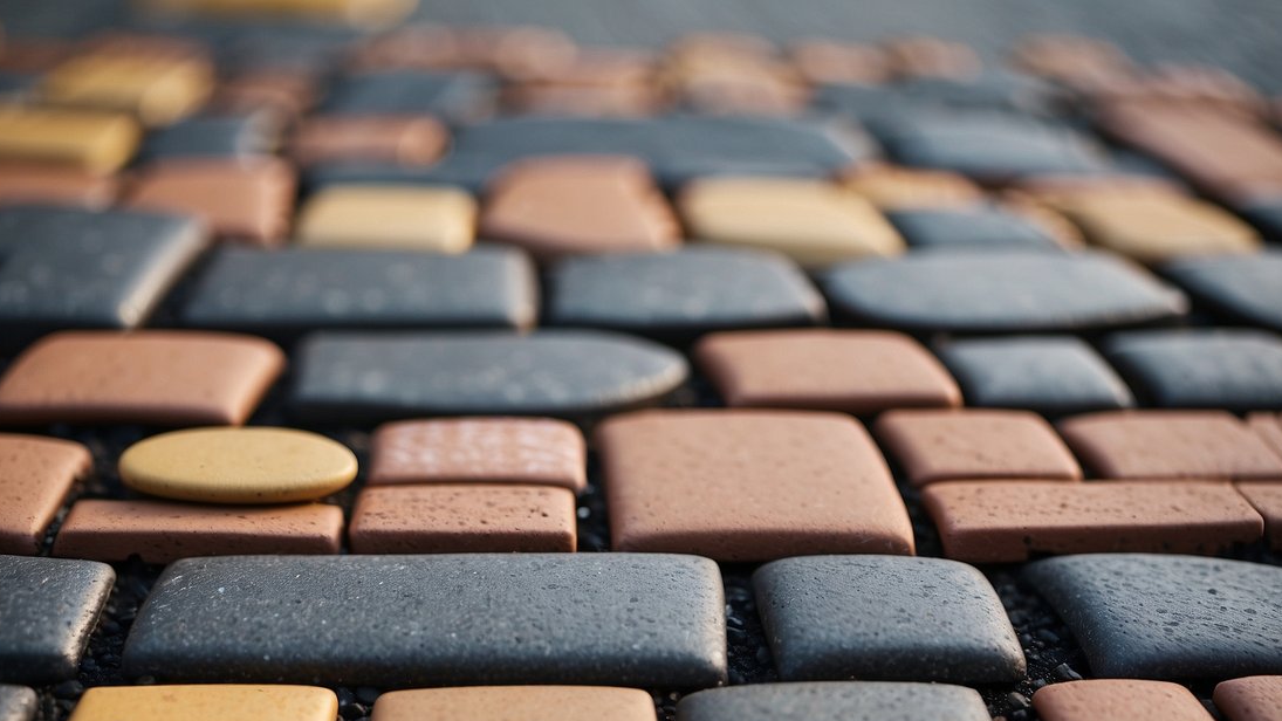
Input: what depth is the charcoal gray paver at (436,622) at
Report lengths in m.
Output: Along the camera's viewing axis, the charcoal gray paver at (436,622) is 0.566 metres out.
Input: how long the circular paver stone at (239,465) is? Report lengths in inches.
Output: The longest side of the circular paver stone at (239,465) is approximately 3.7 inches.
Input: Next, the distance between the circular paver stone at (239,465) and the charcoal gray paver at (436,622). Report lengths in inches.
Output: The circular paver stone at (239,465) and the charcoal gray paver at (436,622) sit about 4.6 inches from each other.
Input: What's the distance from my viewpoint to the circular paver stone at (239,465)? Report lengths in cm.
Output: The camera sees the circular paver stone at (239,465) at a depth of 62.5 centimetres.
